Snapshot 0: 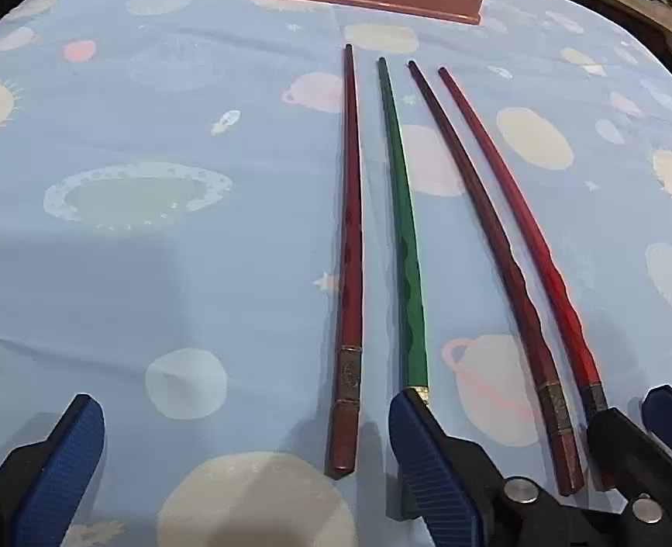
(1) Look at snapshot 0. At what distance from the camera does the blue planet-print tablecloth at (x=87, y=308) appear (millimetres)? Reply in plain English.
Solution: 139 millimeters.
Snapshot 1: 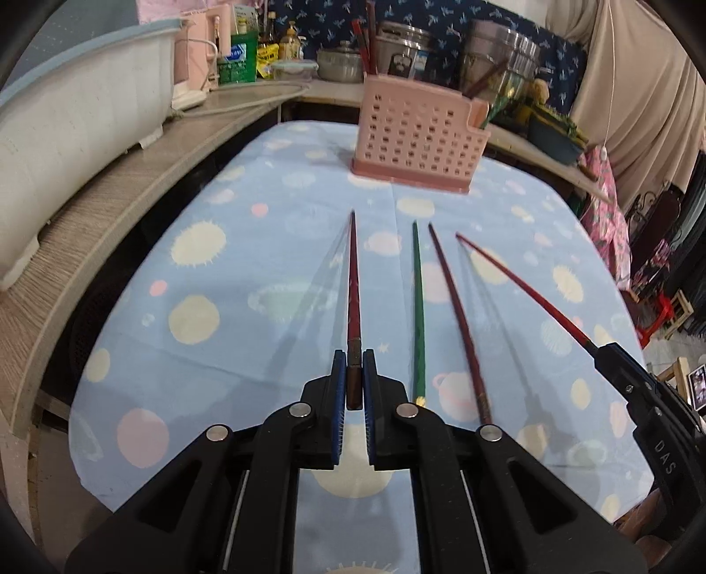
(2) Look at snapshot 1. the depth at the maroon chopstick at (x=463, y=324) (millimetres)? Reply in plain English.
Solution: Roughly 221 millimeters from the viewpoint.
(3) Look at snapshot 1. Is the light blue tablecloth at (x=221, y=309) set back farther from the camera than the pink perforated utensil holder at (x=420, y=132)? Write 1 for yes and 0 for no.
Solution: 0
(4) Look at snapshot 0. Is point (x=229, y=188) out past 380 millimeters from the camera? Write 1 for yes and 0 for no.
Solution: 0
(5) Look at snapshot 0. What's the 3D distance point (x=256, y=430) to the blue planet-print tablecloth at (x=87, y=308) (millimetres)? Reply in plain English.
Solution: About 68 millimeters.
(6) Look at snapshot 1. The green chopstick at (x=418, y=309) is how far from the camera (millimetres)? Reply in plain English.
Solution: 226 millimeters, roughly.
